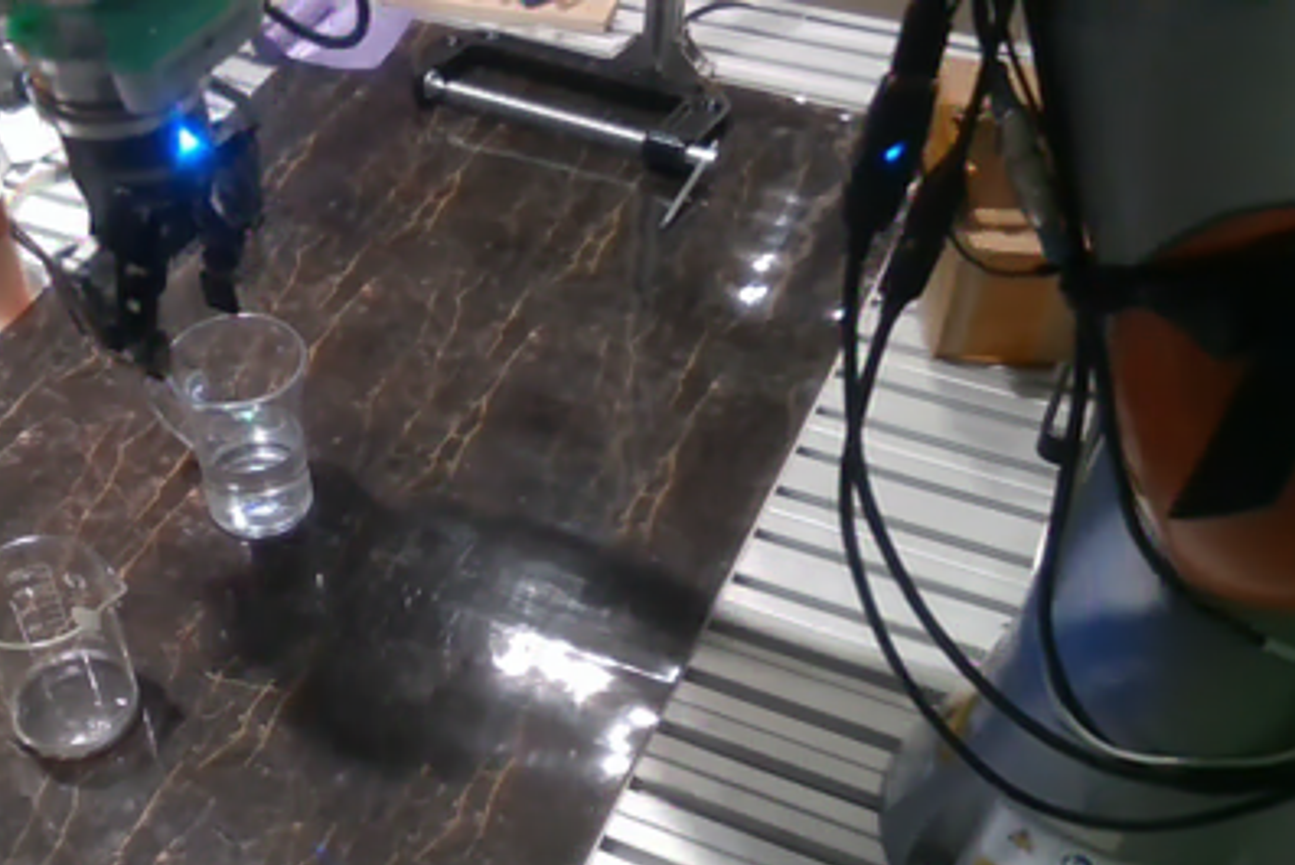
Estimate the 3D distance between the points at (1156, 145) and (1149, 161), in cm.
0.5
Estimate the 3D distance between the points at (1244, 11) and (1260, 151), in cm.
4.2
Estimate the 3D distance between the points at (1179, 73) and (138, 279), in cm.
52.1
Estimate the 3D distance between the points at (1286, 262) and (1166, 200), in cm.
4.0
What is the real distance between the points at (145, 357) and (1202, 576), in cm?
54.7
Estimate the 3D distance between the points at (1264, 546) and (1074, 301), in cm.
10.5
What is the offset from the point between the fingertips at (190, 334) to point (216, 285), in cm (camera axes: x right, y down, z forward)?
1.5, -2.9, 0.3
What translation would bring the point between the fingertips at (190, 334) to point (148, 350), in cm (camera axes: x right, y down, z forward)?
-1.8, 1.5, -3.6
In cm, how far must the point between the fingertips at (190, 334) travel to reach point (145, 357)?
4.5
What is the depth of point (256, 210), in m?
0.84
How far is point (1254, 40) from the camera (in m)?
0.44
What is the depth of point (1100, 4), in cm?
46.1
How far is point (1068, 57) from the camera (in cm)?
48.5
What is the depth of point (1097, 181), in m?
0.49
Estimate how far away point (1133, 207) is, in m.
0.48
